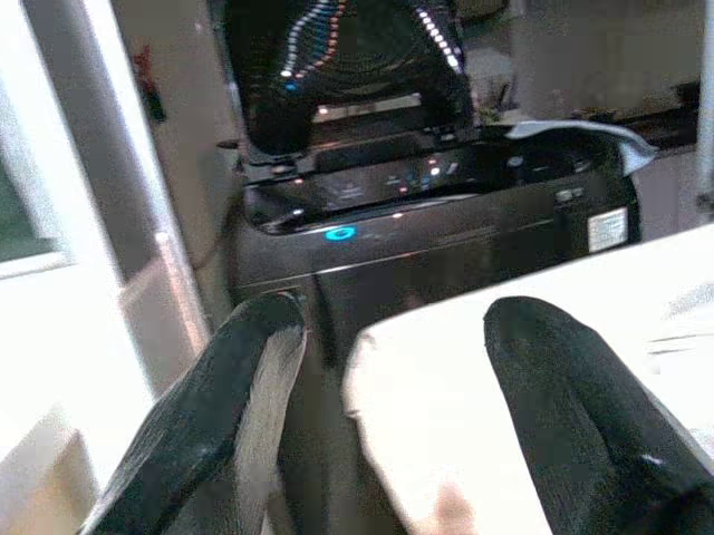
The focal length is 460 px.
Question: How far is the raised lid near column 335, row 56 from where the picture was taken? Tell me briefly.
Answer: Estimated at 78.6 cm.

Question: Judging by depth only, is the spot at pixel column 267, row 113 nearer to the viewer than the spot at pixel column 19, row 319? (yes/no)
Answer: no

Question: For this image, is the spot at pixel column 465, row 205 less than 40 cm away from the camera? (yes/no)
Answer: no

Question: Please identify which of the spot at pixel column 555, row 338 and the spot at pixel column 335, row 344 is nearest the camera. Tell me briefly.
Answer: The spot at pixel column 555, row 338 is in front.

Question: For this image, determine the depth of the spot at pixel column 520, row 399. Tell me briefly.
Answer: The depth is 8.9 cm.

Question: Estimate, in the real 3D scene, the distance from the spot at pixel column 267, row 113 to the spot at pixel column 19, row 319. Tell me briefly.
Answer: Just about 59.1 cm.

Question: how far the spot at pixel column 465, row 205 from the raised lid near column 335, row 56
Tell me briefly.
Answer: approx 43.0 cm

